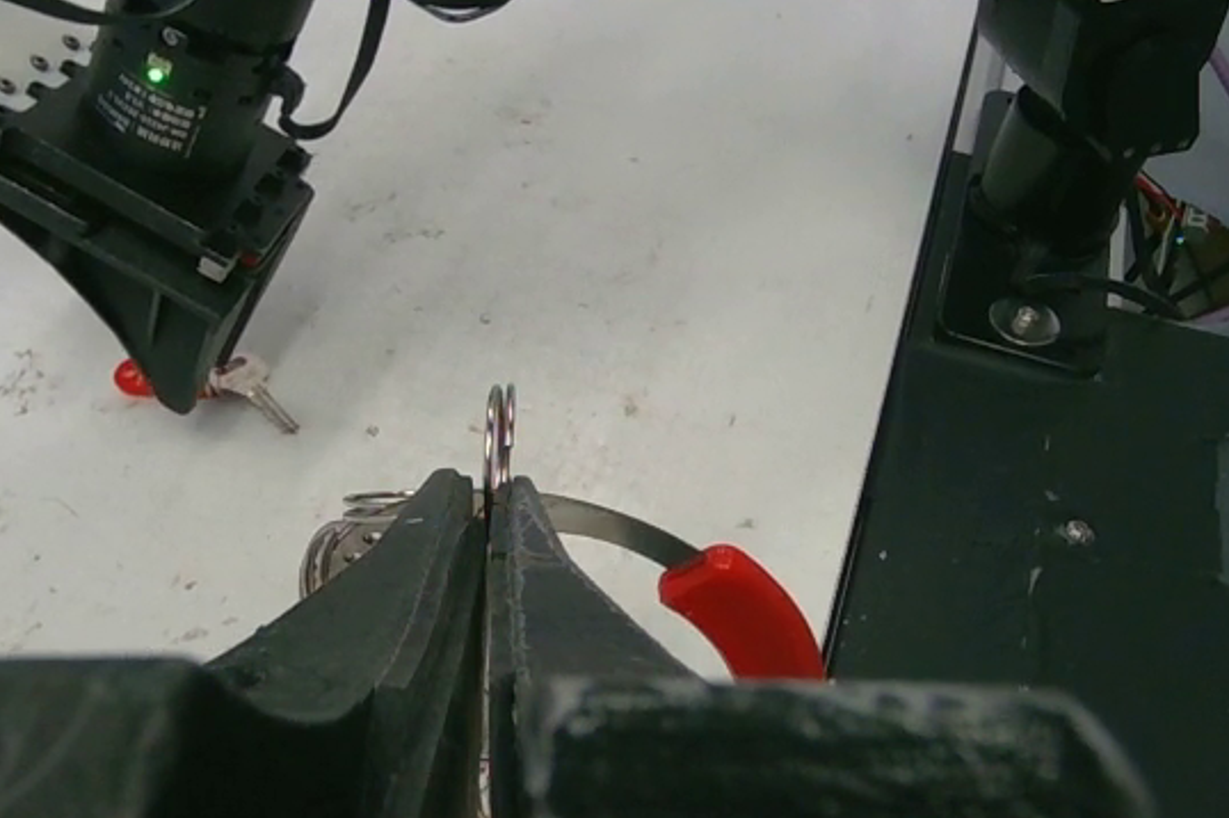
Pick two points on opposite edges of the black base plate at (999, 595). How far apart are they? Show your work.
Physical size: about 14.1 cm
Opposite edges: (853, 538), (1219, 532)
Apparent size = sqrt((1219 - 853)^2 + (538 - 532)^2) = 366 px
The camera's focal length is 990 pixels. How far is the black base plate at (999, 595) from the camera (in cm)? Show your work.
Distance = focal length * physical size / apparent size = 990 * 14.1 / 366 = 38.1 cm
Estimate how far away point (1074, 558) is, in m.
0.371
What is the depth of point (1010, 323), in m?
0.442
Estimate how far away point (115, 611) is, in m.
0.363
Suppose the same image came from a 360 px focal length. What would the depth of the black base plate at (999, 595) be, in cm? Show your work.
Distance = focal length * physical size / apparent size = 360 * 14.1 / 366 = 13.9 cm
